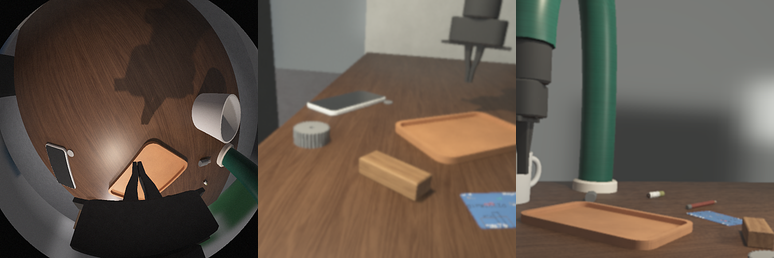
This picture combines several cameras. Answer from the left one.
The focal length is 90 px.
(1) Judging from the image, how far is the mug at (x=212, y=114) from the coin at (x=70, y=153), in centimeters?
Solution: 29.5 cm
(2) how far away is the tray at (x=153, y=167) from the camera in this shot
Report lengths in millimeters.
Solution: 200 mm
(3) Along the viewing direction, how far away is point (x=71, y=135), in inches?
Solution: 7.0 in
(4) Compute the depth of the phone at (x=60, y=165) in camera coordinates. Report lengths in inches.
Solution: 7.7 in
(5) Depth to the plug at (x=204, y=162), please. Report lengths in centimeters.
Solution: 19.2 cm
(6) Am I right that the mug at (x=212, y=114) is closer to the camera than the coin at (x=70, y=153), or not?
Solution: yes
